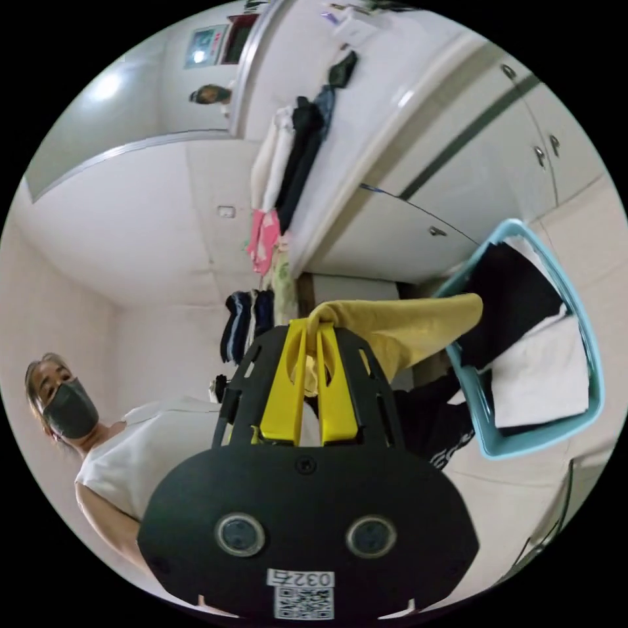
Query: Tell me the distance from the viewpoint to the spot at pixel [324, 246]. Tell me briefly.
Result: About 17.2 inches.
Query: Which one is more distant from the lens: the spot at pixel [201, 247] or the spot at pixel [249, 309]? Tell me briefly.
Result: The spot at pixel [201, 247], I'd say.
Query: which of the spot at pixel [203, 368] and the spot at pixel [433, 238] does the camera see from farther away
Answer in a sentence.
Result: The more distant is the spot at pixel [203, 368].
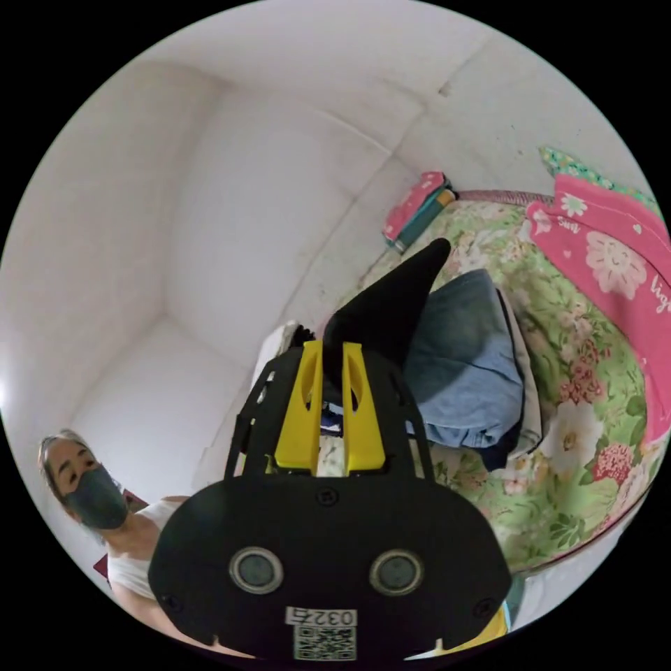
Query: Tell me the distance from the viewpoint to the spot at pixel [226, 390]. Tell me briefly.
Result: About 67.9 inches.
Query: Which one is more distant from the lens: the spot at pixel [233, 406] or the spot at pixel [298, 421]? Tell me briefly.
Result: The spot at pixel [233, 406], I'd say.
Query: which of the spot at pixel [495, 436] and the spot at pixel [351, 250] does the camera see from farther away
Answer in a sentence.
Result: The more distant is the spot at pixel [351, 250].
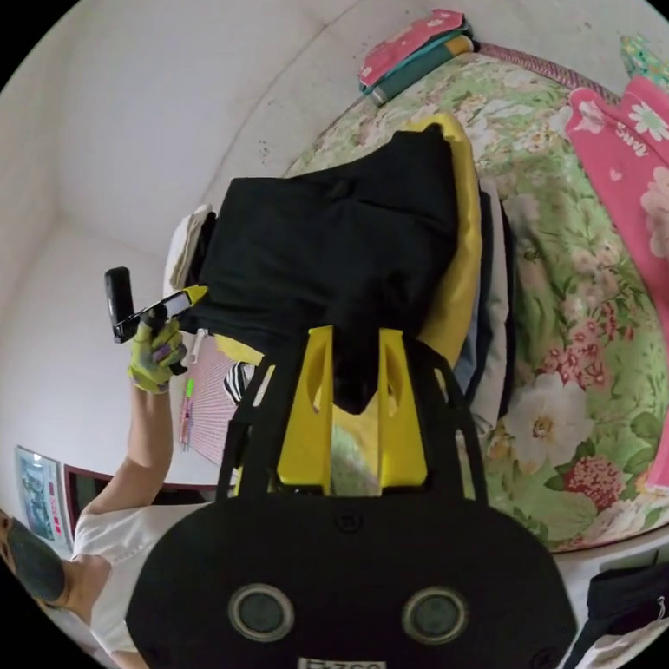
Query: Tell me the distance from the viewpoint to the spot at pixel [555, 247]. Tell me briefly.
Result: About 7.1 inches.
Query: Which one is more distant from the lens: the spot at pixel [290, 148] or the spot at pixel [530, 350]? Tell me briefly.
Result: The spot at pixel [290, 148], I'd say.
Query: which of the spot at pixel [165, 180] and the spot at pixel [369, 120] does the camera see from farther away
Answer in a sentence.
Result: The more distant is the spot at pixel [165, 180].
